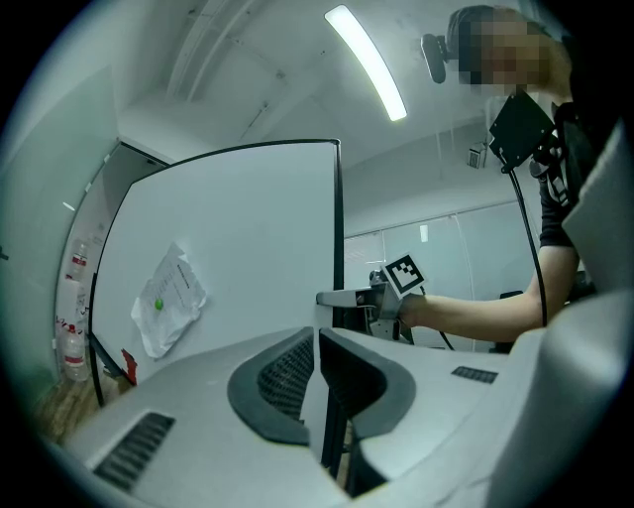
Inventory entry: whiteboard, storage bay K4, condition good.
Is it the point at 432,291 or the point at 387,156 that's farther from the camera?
point at 387,156
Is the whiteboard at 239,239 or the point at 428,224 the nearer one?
whiteboard at 239,239
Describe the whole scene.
A fisheye view shows an indoor room with a large white board and a crumpled white item with a green dot on it. On the right, a person with a blurred face and a dark top reaches out an arm toward a gripper-like device. A bright light strip is on the ceiling, and pale gripper parts with dark jaws fill the foreground.
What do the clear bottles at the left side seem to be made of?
They seem to be made of clear plastic.
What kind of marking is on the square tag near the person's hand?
A black-and-white fiducial marker pattern
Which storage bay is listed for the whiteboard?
The whiteboard is listed in storage bay K4.
